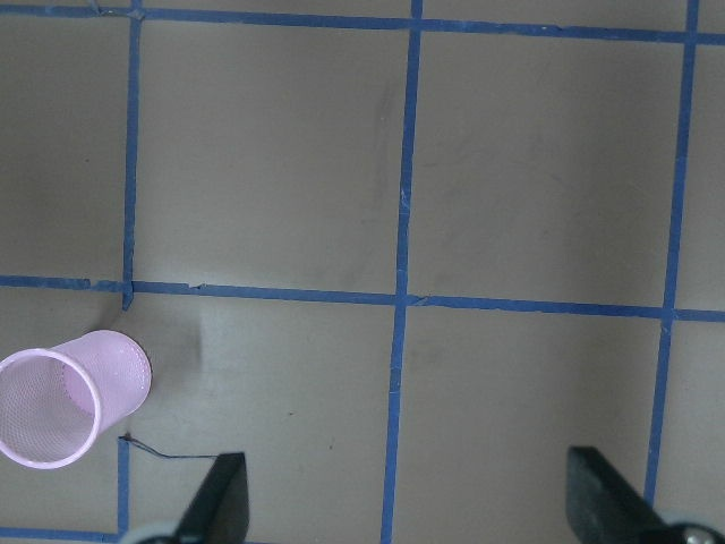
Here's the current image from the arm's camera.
[INFO] estimated depth of the point at x=15, y=282: 18.8 inches.
[INFO] lens-to-point at x=120, y=362 distance: 17.1 inches.
[INFO] distance the point at x=351, y=194 to the point at x=237, y=287: 5.2 inches.
[INFO] the point at x=509, y=211 camera range: 18.3 inches.
[INFO] distance the point at x=308, y=244 to the point at x=15, y=282: 10.6 inches.
[INFO] camera-to-point at x=237, y=287 distance: 18.6 inches.
[INFO] the point at x=351, y=194 z-depth: 18.3 inches.
